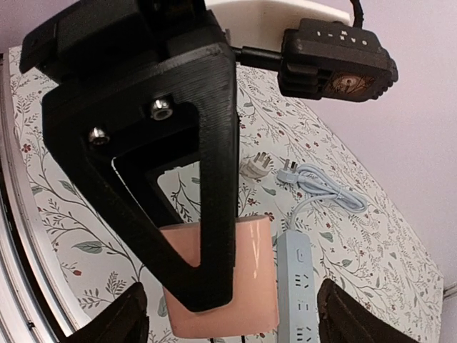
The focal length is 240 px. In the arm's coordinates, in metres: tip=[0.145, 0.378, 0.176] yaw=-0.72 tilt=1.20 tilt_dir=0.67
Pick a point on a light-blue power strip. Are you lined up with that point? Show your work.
Light-blue power strip: pixel (297, 328)
Where the gripper would land if lowered vertically: (232, 295)
Offset right in the image ~ 0.150 m
Offset up in the image ~ -0.006 m
Image right, in the arm's axes = (cos(yaw), sin(yaw)) = (cos(-0.72), sin(-0.72)) = (0.752, -0.659)
Image up, in the arm's axes = (-sin(yaw), cos(yaw)) = (0.659, 0.752)
Move = offset right * image right + offset up * image up = 0.150 * (0.752, -0.659) + (-0.006) * (0.659, 0.752) = (0.109, -0.103) m
Target = tip + move = (0.145, 0.378) + (0.109, -0.103) = (0.254, 0.275) m
Distance to move = sqrt(0.109**2 + (-0.103)**2) = 0.150 m
Lined up (within 0.02 m)? 0.150 >= 0.02, so no
